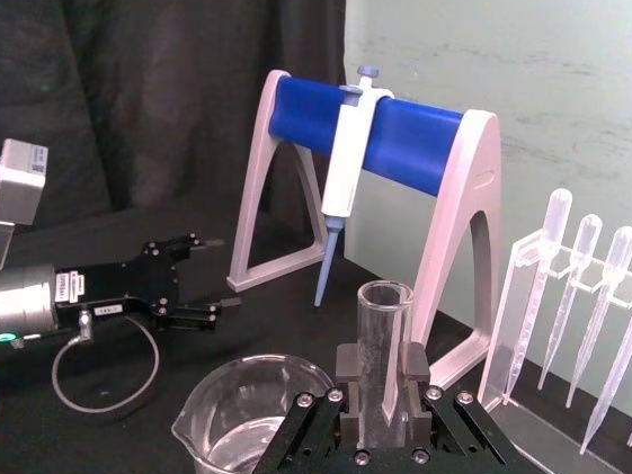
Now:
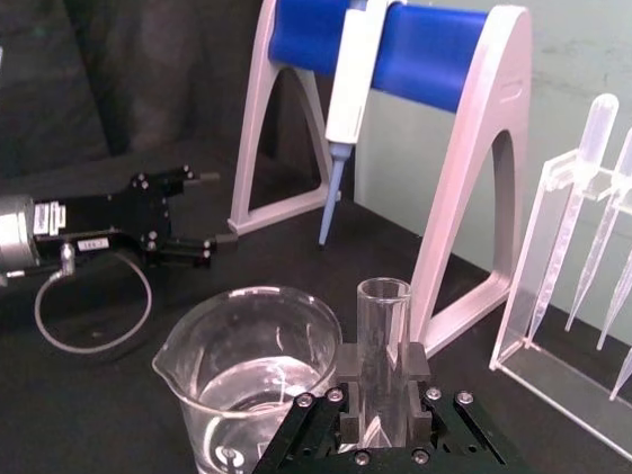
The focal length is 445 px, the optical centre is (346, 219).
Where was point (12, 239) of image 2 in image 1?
[37, 307]
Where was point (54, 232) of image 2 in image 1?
[74, 300]
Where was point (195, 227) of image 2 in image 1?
[196, 285]
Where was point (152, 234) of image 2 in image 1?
[163, 300]
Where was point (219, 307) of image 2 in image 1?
[229, 373]
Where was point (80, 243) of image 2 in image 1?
[96, 309]
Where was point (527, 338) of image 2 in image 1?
[506, 394]
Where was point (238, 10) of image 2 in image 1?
[238, 77]
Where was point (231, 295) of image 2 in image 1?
[240, 362]
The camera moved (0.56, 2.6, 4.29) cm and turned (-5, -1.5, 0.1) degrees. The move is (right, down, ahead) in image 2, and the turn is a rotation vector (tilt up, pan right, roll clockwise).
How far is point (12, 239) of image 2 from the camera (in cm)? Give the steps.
Same point in image 1: (37, 307)
Lens distortion: small
With the camera's turn undone = (37, 307) rotated by (5, 1.5, -0.1) degrees = (58, 267)
Shift in x = 58 − 12 = 46 px
Pixels from centre = 58 − 346 = -288 px
Depth = (focal length × move right − pixels from centre × move ahead) / shift = (445 × 0.56 − (-288) × 4.29) / 46 = (249.2 − (-1235.52)) / 46 = 1484.72 / 46 = 32.3 cm
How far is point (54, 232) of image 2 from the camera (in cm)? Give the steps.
Same point in image 1: (74, 300)
Lens distortion: small
With the camera's turn undone = (74, 300) rotated by (5, 1.5, -0.1) degrees = (93, 260)
Shift in x = 93 − 54 = 39 px
Pixels from centre = 93 − 346 = -253 px
Depth = (focal length × move right − pixels from centre × move ahead) / shift = (445 × 0.56 − (-253) × 4.29) / 39 = (249.2 − (-1085.37)) / 39 = 1334.57 / 39 = 34.2 cm
